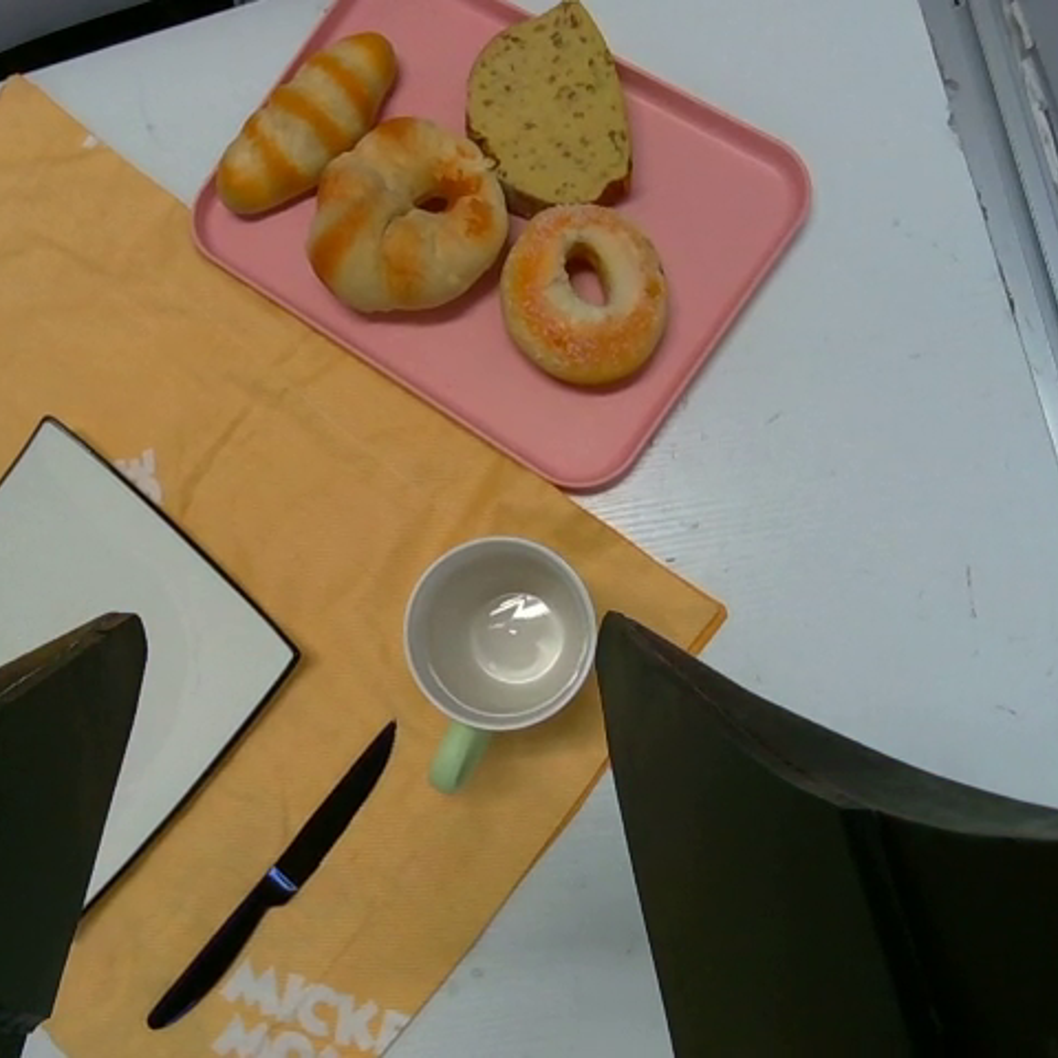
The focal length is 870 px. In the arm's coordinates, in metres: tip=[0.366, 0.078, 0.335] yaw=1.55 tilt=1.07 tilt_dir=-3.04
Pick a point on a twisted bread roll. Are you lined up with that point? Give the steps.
Twisted bread roll: at (318, 115)
Where the gripper would land, going straight down: (524, 674)
Error right in the picture ≈ -0.106 m
Error up in the picture ≈ 0.310 m
Picture right, in the arm's axes = (cos(yaw), sin(yaw)) = (cos(1.55), sin(1.55)) = (0.021, 1.000)
Picture up, in the arm's axes = (-sin(yaw), cos(yaw)) = (-1.000, 0.021)
Move = error right · picture right + error up · picture up = -0.106 · (0.021, 1.000) + 0.310 · (-1.000, 0.021) = (-0.312, -0.099) m
Target = tip + move = (0.366, 0.078) + (-0.312, -0.099) = (0.054, -0.021) m
Length of the move = √((-0.312)² + (-0.099)²) = 0.327 m
Lined up (within 0.02 m)? 0.327 ≥ 0.02, so no
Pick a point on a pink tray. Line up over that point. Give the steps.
Pink tray: at (719, 197)
Where the gripper would land, going straight down: (524, 674)
Error right in the picture ≈ 0.111 m
Error up in the picture ≈ 0.256 m
Picture right, in the arm's axes = (cos(yaw), sin(yaw)) = (cos(1.55), sin(1.55)) = (0.021, 1.000)
Picture up, in the arm's axes = (-sin(yaw), cos(yaw)) = (-1.000, 0.021)
Move = error right · picture right + error up · picture up = 0.111 · (0.021, 1.000) + 0.256 · (-1.000, 0.021) = (-0.254, 0.116) m
Target = tip + move = (0.366, 0.078) + (-0.254, 0.116) = (0.112, 0.194) m
Length of the move = √((-0.254)² + 0.116²) = 0.279 m
Lined up before moving (within 0.02 m)? 0.279 ≥ 0.02, so no
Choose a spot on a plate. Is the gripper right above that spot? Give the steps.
Plate: at (67, 545)
Where the gripper would land, going straight down: (524, 674)
Error right in the picture ≈ -0.266 m
Error up in the picture ≈ 0.073 m
Picture right, in the arm's axes = (cos(yaw), sin(yaw)) = (cos(1.55), sin(1.55)) = (0.021, 1.000)
Picture up, in the arm's axes = (-sin(yaw), cos(yaw)) = (-1.000, 0.021)
Move = error right · picture right + error up · picture up = -0.266 · (0.021, 1.000) + 0.073 · (-1.000, 0.021) = (-0.079, -0.264) m
Target = tip + move = (0.366, 0.078) + (-0.079, -0.264) = (0.287, -0.186) m
Length of the move = √((-0.079)² + (-0.264)²) = 0.276 m
Lined up (within 0.02 m)? 0.276 ≥ 0.02, so no
